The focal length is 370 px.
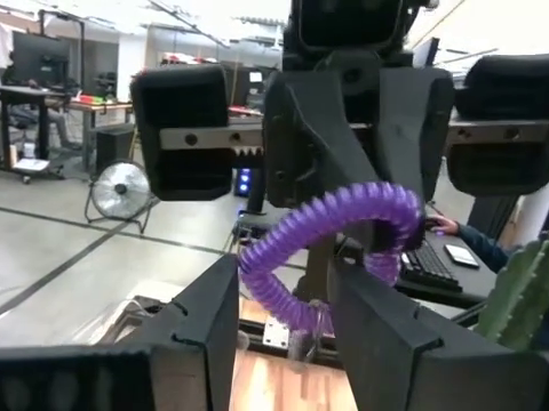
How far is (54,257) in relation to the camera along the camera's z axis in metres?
2.548

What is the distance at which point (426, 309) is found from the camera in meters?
0.075

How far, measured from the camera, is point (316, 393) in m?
0.669

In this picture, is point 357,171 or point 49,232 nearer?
point 357,171

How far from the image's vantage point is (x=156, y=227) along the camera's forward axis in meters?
3.315

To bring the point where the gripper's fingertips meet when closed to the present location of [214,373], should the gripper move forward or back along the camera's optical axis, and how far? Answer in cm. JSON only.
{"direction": "back", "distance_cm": 4.2}

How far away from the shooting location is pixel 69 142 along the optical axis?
441.7cm

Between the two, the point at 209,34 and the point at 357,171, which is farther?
the point at 209,34

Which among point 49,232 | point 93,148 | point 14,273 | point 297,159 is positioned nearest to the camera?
point 297,159

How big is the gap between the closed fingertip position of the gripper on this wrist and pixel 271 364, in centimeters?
67.5

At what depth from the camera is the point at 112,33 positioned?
4.498m

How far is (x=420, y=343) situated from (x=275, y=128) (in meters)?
0.101

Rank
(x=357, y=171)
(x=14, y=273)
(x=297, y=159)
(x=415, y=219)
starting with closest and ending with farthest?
1. (x=415, y=219)
2. (x=357, y=171)
3. (x=297, y=159)
4. (x=14, y=273)

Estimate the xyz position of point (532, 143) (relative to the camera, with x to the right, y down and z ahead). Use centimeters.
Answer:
(11.4, -2.8, 17.0)

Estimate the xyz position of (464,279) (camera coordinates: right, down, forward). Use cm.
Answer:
(53.1, 20.7, 105.8)

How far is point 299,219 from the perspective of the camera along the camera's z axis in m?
0.099

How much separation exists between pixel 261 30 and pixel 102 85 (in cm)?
214.4

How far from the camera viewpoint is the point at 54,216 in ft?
10.294

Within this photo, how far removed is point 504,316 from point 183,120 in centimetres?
55.5

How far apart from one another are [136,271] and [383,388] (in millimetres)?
2710

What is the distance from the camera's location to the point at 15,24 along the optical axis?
4244mm

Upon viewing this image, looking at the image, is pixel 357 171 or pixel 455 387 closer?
pixel 455 387

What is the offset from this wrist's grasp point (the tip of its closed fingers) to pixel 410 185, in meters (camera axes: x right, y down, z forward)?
(0.038, -0.026, 0.009)

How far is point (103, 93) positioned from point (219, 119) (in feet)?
16.734

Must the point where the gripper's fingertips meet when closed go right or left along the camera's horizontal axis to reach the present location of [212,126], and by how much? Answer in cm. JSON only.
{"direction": "left", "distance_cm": 3.2}

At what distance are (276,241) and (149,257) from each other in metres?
2.881

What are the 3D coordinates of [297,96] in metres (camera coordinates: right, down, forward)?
(0.009, -0.041, 0.139)
